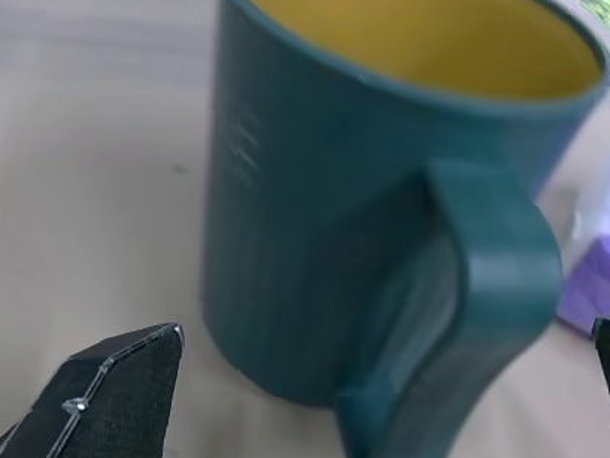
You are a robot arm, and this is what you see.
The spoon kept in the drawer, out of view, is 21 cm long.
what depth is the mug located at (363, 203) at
4.0 inches

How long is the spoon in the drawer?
21 cm

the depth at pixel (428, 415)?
4.0 inches

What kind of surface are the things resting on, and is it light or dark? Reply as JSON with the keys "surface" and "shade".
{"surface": "smooth flat surface", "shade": "light"}

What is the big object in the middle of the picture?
A dark green mug

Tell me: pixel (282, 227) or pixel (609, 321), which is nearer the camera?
pixel (609, 321)

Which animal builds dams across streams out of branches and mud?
The beaver

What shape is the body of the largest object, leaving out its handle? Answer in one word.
Cylindrical

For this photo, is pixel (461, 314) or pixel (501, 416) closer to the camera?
pixel (461, 314)

